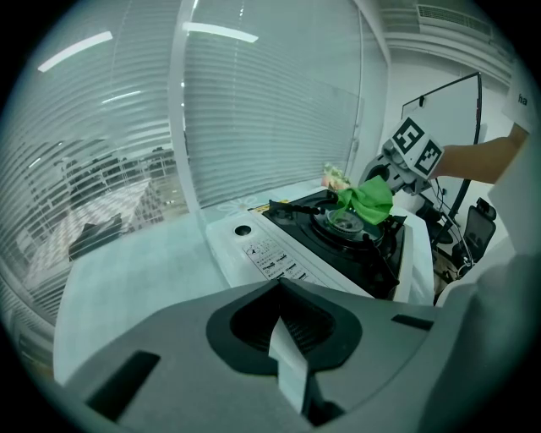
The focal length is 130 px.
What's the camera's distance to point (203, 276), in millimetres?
Approx. 190 millimeters

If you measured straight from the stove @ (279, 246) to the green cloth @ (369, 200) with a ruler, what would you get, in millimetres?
Approx. 197 millimeters

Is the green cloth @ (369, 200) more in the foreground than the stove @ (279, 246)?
No

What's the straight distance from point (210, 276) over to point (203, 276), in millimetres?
Approx. 12 millimeters

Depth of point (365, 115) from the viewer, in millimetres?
Approx. 791 millimeters

